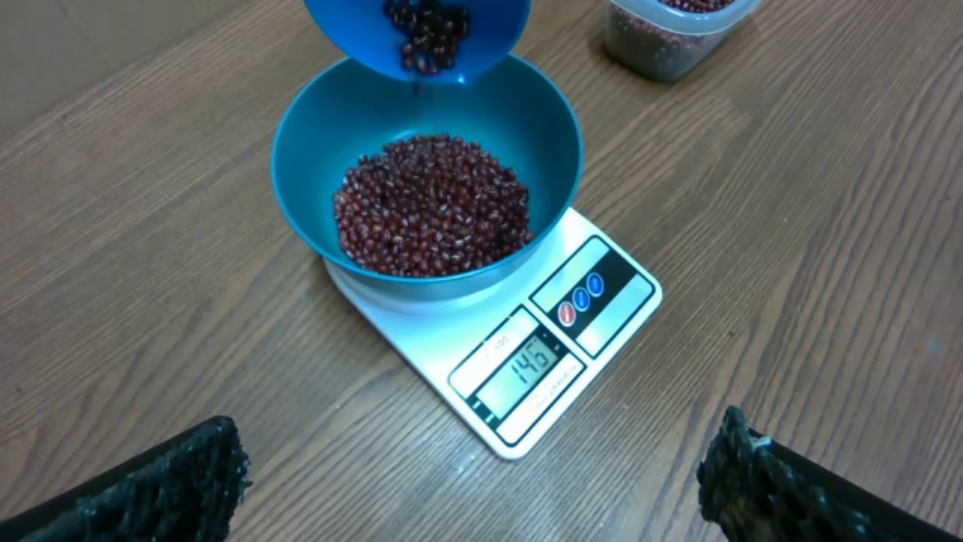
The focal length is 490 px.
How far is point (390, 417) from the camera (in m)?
0.297
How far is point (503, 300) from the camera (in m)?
0.309
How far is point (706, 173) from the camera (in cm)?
38.4
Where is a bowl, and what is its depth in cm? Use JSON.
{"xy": [358, 110], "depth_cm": 31.4}
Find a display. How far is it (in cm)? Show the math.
Pixel: (533, 359)
Opposite edges: (488, 406), (547, 345)
Span in the image = sqrt((547 - 488)**2 + (406 - 345)**2) = 85 px
Physical span ~ 5.2 cm
Distance = focal length * physical span / span in the image = 490 * 5.2 / 85 = 30.0 cm
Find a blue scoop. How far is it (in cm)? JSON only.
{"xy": [497, 29], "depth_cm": 21.0}
